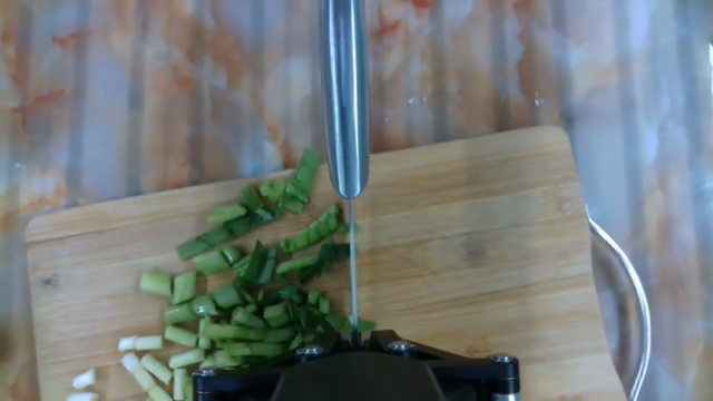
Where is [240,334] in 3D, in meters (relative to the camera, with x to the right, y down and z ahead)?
(-0.068, 0.072, 0.285)

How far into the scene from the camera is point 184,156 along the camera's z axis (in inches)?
13.09

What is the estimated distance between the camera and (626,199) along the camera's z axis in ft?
1.046

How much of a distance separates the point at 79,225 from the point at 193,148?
0.083 metres

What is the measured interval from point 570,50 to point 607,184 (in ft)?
0.298

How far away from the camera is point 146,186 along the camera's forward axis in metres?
0.331

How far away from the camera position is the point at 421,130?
329mm

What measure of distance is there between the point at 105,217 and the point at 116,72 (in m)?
0.102

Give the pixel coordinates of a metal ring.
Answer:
(643, 302)

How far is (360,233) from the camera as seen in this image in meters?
0.306

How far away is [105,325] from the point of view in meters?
0.302

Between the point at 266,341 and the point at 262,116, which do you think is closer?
the point at 266,341

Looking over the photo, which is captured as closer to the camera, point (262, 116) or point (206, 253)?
point (206, 253)

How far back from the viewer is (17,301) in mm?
324

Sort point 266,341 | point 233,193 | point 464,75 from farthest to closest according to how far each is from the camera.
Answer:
point 464,75 > point 233,193 > point 266,341

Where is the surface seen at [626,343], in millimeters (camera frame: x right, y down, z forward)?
(162, 83, 308)

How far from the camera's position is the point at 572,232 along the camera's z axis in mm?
302

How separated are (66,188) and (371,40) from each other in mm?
224

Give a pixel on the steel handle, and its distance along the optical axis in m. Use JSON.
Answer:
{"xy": [345, 100], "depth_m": 0.160}
